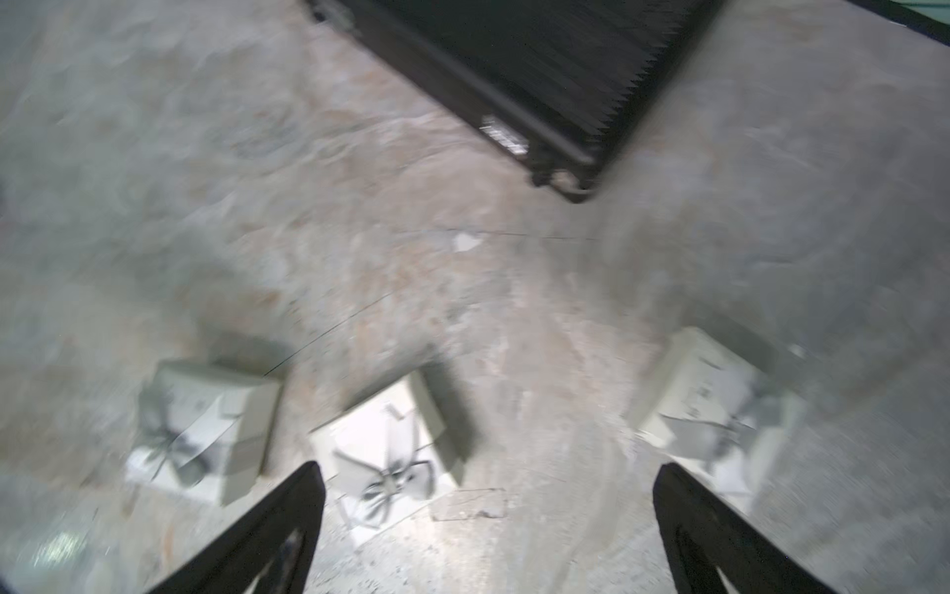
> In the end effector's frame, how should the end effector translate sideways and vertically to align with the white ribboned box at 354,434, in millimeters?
left 83, down 81
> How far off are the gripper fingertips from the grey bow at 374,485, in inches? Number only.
5.6
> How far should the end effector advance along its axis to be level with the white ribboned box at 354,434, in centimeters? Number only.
8.9
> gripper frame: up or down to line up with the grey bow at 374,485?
down
